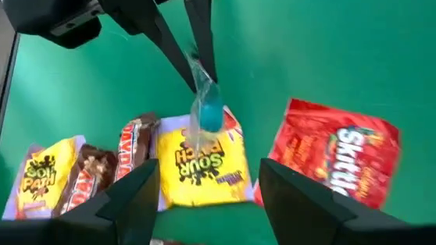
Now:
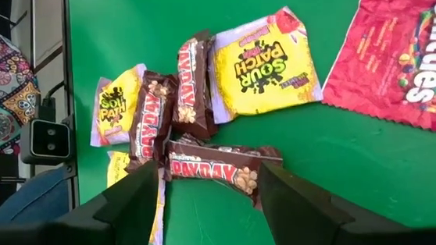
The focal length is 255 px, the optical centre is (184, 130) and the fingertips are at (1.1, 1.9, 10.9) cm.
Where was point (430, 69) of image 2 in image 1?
[338, 185]
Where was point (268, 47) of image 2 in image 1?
[207, 141]
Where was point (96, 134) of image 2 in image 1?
[13, 206]
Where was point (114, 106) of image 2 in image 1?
[42, 176]
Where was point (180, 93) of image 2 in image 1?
[116, 174]
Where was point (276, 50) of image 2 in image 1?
[214, 145]
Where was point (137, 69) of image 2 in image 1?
[75, 140]
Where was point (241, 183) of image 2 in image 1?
out of view
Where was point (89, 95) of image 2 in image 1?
[15, 156]
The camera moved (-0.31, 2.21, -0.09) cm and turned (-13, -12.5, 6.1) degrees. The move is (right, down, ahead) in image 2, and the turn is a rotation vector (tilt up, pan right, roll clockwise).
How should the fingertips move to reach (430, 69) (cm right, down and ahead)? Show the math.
Match in image 1: (338, 185)
Lens distortion: small
With the camera's turn undone = (338, 185) rotated by (13, 12.5, -6.1) degrees = (426, 108)
Shift in y = 108 − 69 = 39 px
Pixels from centre = 108 − 130 = -22 px
Depth = (focal length × move down − pixels from centre × move ahead) / shift = (255 × 2.21 − (-22) × (-0.09)) / 39 = (563.55 − 1.98) / 39 = 561.57 / 39 = 14.4 cm
Right of the camera ≈ 14.1 cm
Down from the camera ≈ -3.5 cm
Offset = (right, down, depth) − fingertips = (14.1, -3.5, 14.4) − (1.1, 1.9, 10.9) = (13.0, -5.4, 3.5) cm
Between the fingers? no
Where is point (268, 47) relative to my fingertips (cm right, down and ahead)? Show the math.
Match in image 1: (207, 141)
Lens distortion: small
With the camera's turn undone = (207, 141) rotated by (13, 12.5, -6.1) degrees = (264, 76)
Shift in y = 76 − 47 = 29 px
Pixels from centre = 76 − 130 = -54 px
Depth = (focal length × move down − pixels from centre × move ahead) / shift = (255 × 2.21 − (-54) × (-0.09)) / 29 = (563.55 − 4.86) / 29 = 558.69 / 29 = 19.3 cm
Right of the camera = (x − centre x) × depth / focal length = (268 − 184) × 19.3 / 255 = 6.4 cm
Down from the camera = (y − centre y) × depth / focal length = (47 − 130) × 19.3 / 255 = -6.3 cm
Offset = (right, down, depth) − fingertips = (6.4, -6.3, 19.3) − (1.1, 1.9, 10.9) = (5.3, -8.2, 8.4) cm
Between the fingers? no
